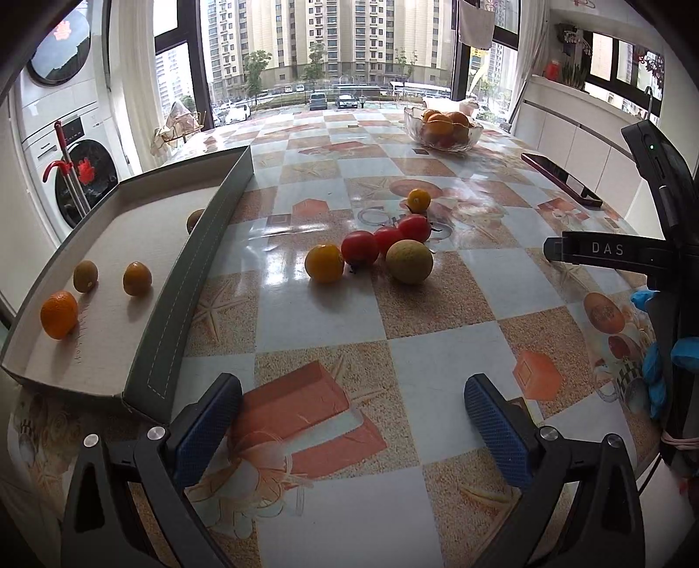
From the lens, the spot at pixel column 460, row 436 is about 96 millimetres away.
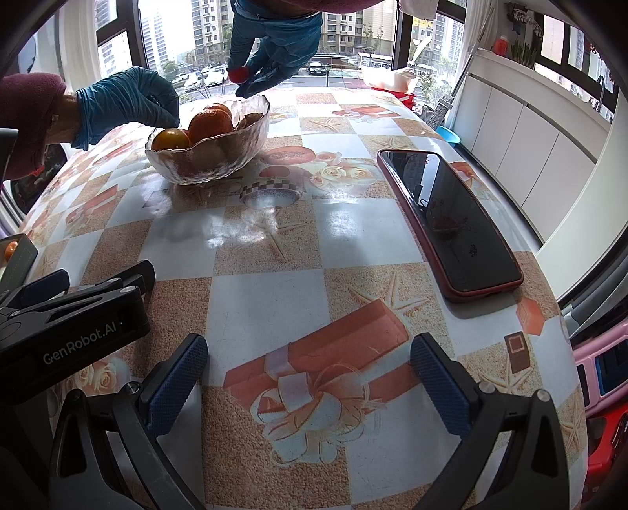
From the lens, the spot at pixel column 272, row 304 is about 127 millimetres away.
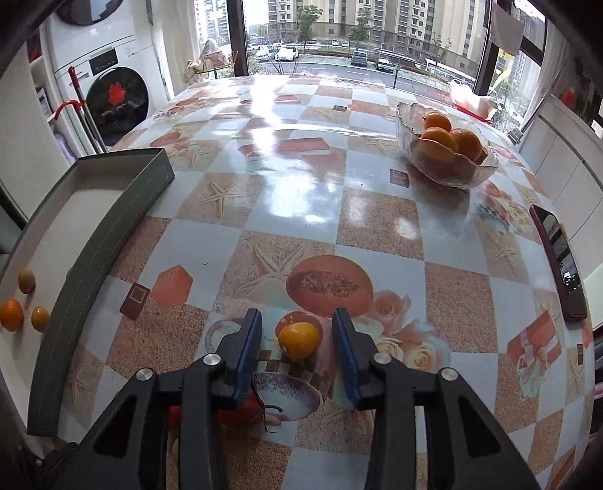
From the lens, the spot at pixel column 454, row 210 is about 177 millimetres away.
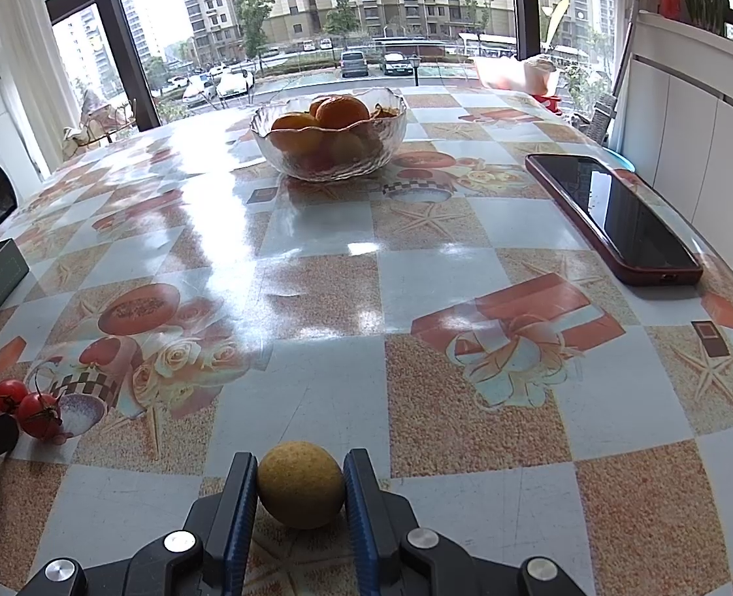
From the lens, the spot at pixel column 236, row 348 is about 169 millimetres away.
